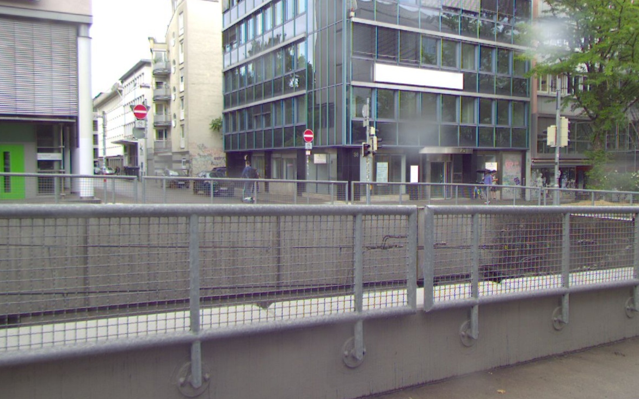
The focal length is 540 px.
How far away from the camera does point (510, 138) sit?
3408 cm

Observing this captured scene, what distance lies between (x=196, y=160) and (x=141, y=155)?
2248 cm

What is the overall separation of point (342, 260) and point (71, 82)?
13936 mm

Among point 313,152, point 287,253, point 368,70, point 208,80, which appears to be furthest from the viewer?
point 208,80

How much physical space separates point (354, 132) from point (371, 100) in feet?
6.37

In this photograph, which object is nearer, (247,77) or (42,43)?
(42,43)

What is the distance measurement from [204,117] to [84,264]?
45.1m

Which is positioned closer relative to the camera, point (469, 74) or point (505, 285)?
point (505, 285)

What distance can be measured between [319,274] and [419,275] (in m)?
3.14

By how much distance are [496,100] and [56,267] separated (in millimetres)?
32721

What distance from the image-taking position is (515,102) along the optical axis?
35188 millimetres

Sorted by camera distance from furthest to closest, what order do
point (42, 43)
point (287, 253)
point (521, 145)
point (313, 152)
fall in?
point (521, 145) → point (313, 152) → point (42, 43) → point (287, 253)

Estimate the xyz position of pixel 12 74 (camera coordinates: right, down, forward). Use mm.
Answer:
(-11327, -4431, 19559)

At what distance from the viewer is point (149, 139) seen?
7142cm

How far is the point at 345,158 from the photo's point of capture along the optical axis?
28.2 m

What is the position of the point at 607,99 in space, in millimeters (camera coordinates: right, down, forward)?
(15844, -5291, 29463)

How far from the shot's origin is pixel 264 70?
3560 cm

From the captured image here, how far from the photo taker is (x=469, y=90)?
3166cm

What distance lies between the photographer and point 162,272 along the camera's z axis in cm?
1065

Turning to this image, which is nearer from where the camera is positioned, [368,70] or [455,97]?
[368,70]

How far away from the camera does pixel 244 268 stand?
11.5m

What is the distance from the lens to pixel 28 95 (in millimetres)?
19862

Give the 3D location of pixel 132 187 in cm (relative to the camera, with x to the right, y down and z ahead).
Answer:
(-363, -22, 1037)
